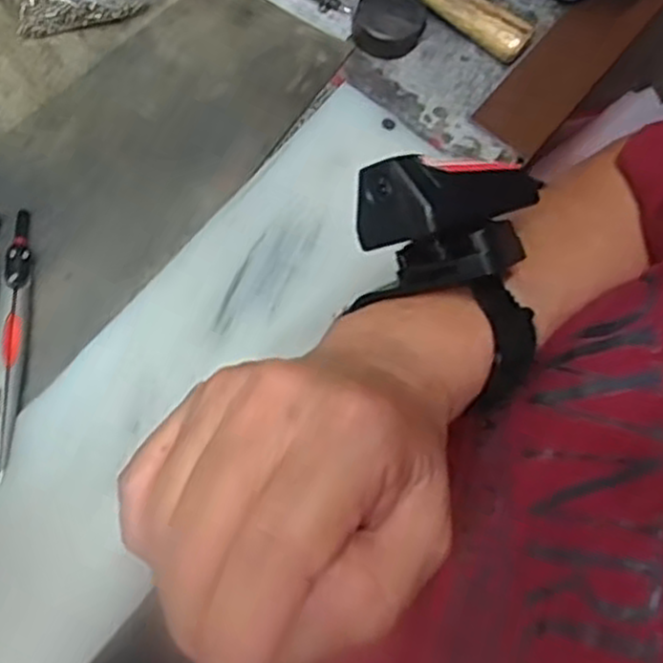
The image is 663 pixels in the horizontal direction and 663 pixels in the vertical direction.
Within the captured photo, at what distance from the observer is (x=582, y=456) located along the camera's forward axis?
0.858 feet

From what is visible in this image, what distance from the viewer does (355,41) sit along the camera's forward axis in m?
0.439

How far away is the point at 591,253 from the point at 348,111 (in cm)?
15.8

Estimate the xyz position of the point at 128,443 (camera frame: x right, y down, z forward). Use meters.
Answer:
(-0.095, 0.050, 0.358)

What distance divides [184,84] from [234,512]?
0.287m

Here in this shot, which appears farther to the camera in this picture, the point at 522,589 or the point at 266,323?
the point at 266,323

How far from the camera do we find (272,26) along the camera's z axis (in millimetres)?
435

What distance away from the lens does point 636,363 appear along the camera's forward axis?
0.257m

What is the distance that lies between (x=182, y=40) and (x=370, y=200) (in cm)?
21.9

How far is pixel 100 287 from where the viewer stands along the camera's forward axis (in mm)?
376

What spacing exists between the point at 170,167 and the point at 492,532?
0.769 ft

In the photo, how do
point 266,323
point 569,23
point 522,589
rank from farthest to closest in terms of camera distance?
point 569,23
point 266,323
point 522,589

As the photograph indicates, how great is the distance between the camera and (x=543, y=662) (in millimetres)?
252

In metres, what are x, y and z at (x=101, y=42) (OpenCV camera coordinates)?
(-0.134, -0.169, 0.411)

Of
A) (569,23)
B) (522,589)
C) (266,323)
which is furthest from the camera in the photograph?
(569,23)

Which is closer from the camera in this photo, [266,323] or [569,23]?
[266,323]

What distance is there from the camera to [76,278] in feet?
1.224

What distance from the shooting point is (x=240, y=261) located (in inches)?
15.07

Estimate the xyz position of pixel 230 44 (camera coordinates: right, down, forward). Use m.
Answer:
(-0.058, -0.168, 0.424)

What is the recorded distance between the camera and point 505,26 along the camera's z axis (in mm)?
438

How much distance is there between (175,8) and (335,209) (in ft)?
0.529

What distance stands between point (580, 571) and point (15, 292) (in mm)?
258
